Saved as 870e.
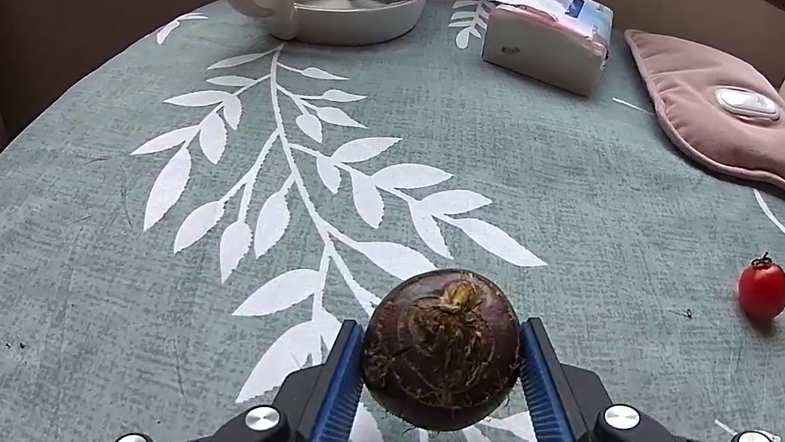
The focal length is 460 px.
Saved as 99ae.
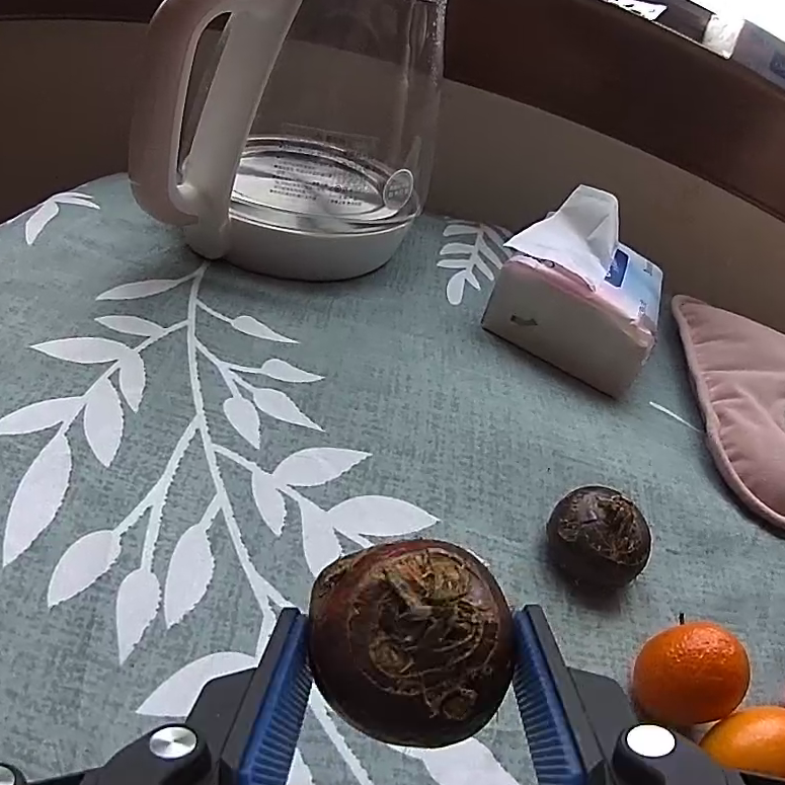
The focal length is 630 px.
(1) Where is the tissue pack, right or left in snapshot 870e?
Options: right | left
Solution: right
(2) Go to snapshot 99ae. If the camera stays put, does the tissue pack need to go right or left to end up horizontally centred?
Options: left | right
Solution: left
